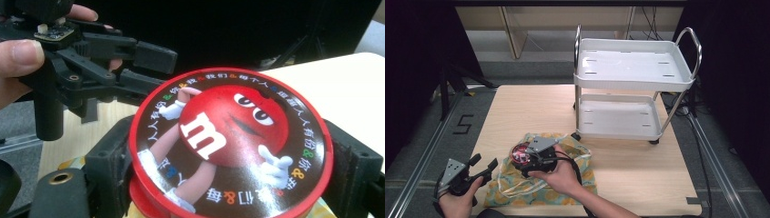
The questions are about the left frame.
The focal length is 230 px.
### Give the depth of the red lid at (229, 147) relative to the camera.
Roughly 0.073 m

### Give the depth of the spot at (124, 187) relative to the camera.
Roughly 0.073 m

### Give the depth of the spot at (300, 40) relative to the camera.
Roughly 1.318 m

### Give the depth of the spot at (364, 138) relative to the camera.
Roughly 0.275 m

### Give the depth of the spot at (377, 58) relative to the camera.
Roughly 0.435 m

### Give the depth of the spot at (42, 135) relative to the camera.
Roughly 0.229 m

